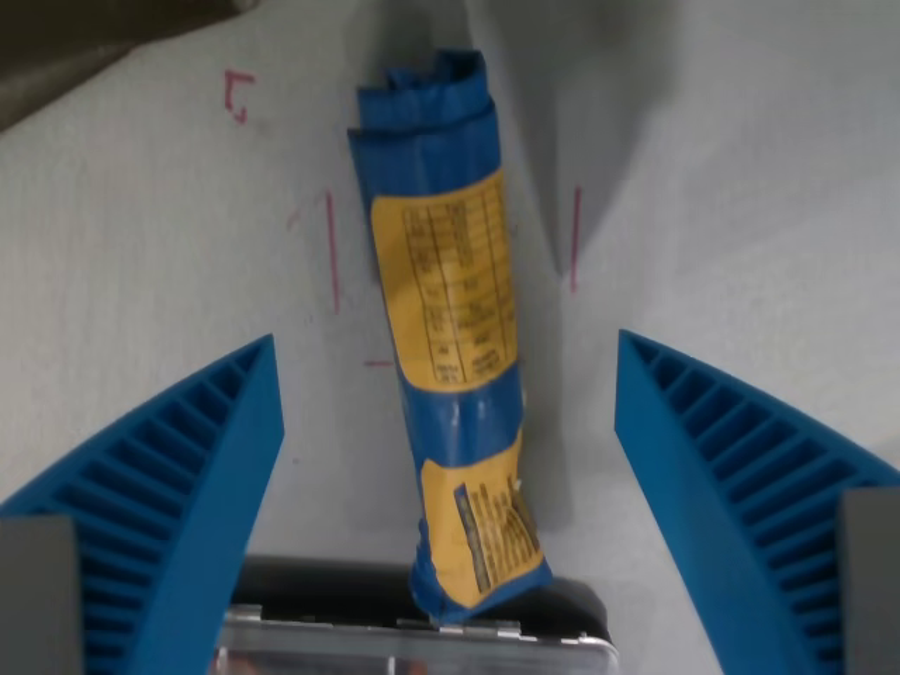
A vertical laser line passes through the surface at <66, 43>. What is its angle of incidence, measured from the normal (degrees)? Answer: 17
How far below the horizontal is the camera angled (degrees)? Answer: 66
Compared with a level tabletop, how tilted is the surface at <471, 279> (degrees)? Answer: 19
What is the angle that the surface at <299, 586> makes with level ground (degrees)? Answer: 2
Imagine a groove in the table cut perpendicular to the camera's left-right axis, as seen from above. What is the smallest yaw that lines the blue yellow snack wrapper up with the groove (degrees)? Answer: 6
